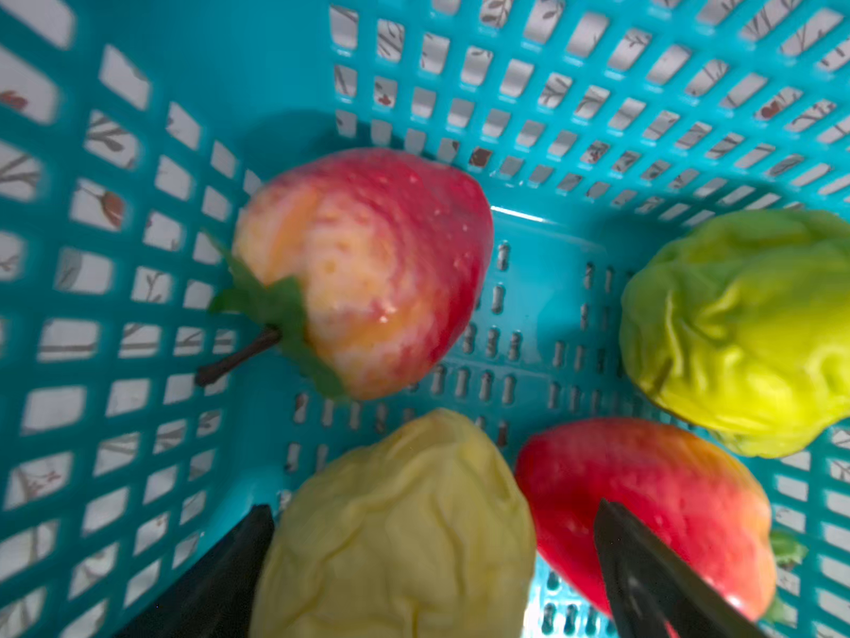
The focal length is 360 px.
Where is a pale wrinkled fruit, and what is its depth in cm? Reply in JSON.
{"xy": [401, 550], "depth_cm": 6.6}
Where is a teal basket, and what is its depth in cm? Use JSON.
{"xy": [632, 118], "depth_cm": 9.6}
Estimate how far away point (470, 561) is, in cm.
6.8
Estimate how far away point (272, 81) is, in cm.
8.8
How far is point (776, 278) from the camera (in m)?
0.09
